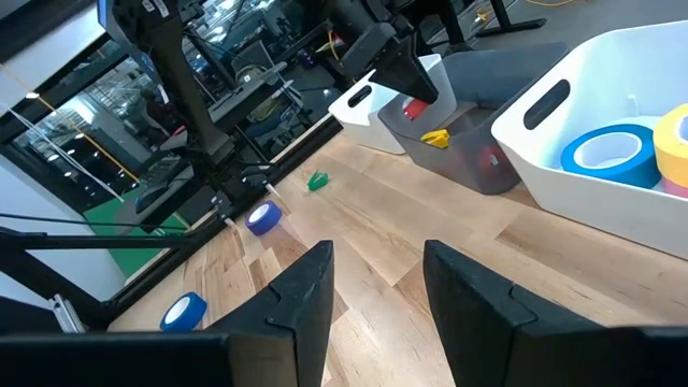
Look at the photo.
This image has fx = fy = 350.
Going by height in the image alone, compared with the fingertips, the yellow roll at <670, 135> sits higher.
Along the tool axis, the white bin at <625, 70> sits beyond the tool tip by 20.2 cm.
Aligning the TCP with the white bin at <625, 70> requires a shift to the right.
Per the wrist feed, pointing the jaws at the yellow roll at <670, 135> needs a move up.
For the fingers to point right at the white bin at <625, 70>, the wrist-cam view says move up.
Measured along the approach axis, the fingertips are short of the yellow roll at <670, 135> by 10.7 cm.
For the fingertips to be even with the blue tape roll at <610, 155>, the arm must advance 16.1 cm.
